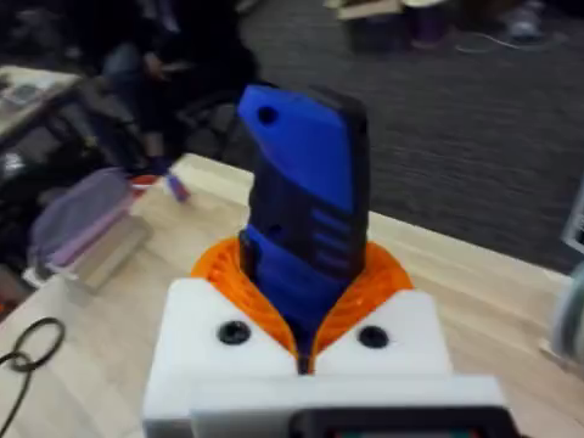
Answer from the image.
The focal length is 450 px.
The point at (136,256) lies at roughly ninety centimetres from the camera.
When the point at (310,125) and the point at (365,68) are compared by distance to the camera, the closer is the point at (310,125).
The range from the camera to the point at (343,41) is three hundred forty-eight centimetres.
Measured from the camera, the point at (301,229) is sixteen centimetres away.
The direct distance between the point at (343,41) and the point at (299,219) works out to three hundred sixty-three centimetres.
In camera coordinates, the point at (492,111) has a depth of two hundred forty-one centimetres.
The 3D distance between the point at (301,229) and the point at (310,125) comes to four centimetres.
